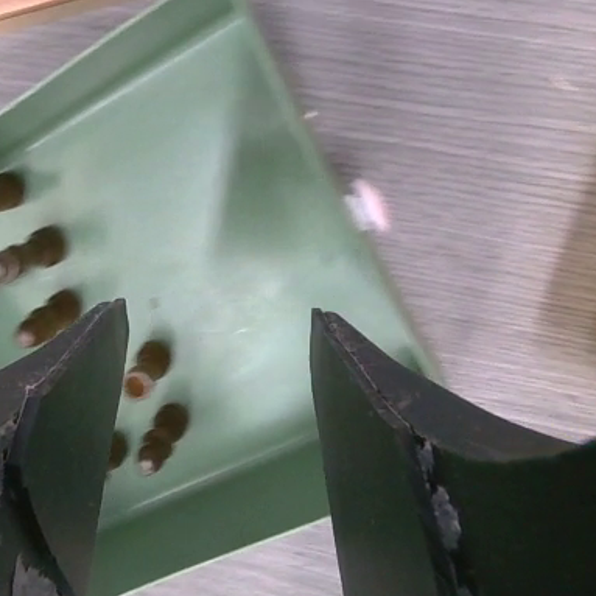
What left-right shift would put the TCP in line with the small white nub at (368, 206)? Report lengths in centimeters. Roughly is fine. 6 centimeters right.
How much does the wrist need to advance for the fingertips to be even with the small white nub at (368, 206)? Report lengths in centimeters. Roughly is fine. Approx. 9 centimeters.
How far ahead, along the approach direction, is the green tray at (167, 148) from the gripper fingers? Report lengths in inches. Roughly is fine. Approx. 5 inches.
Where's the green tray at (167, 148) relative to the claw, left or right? Left.
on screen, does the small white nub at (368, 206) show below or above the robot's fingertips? Above.
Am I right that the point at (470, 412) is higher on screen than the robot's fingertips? No.
